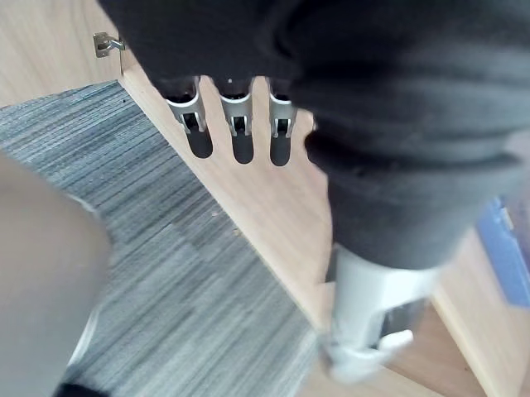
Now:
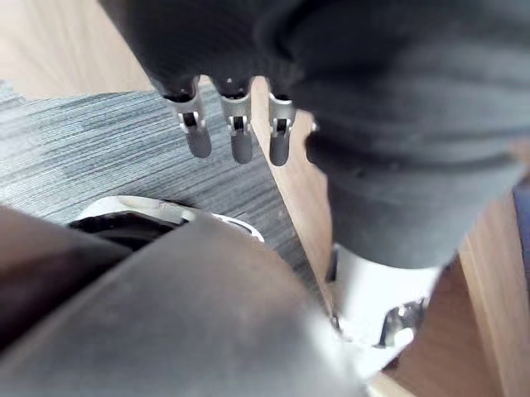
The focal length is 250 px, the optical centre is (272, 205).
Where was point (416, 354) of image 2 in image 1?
hidden
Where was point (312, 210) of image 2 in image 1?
[247, 202]
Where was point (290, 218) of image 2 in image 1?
[229, 218]
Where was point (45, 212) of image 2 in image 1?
out of view
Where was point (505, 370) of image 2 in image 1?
[468, 334]
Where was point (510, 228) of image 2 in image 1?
hidden
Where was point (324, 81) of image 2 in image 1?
on the gripper
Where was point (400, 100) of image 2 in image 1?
on the gripper
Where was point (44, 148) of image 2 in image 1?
out of view
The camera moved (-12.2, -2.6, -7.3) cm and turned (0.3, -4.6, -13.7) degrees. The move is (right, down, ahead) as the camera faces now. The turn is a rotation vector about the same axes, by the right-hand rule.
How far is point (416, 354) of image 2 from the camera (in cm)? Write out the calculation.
In image 1: hidden, so can't triangulate
Depth ≈ 64.6 cm
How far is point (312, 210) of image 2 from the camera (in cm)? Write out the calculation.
In image 1: (247, 202)
Lens distortion: small
Without the rotation = (247, 202) rotated by (-0.3, 4.6, 13.7) degrees = (268, 200)
Shift in x = 268 − 312 = -44 px
Pixels from centre = 268 − 272 = -4 px
Depth = (focal length × move right − pixels from centre × move ahead) ÷ shift = (250 × (-12.2) − (-4) × (-7.3)) ÷ (-44) = (-3050 − 29.2) ÷ (-44) = -3079.2 ÷ (-44) = 70.0 cm
